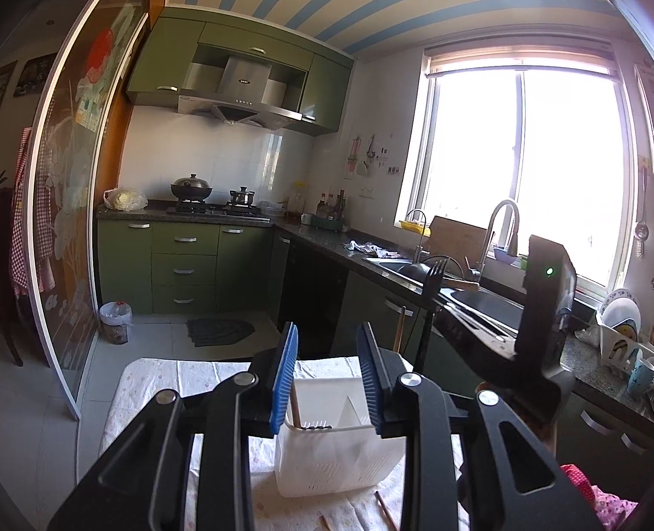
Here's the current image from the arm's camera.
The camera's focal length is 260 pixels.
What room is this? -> A kitchen
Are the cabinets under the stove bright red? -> No, they're green
depth check: point (x=268, y=412) vs point (x=466, y=251), which is farther -> Point (x=466, y=251)
Looking at this photo, would you say point (x=256, y=171) is nearer to the camera than point (x=323, y=253)? Write 1 for yes and 0 for no. -> 0
How much distance separates the camera from point (x=421, y=256)? -> 1.33 metres
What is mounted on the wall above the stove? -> A range hood
For the white utensil caddy at (x=341, y=459) and point (x=275, y=250), which is farther from the camera? -> Point (x=275, y=250)
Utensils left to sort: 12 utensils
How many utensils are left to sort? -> 12 utensils
